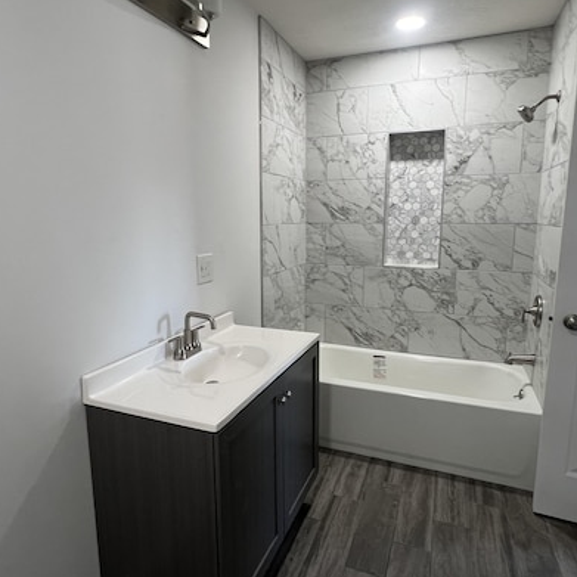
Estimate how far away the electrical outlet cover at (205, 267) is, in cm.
196.1
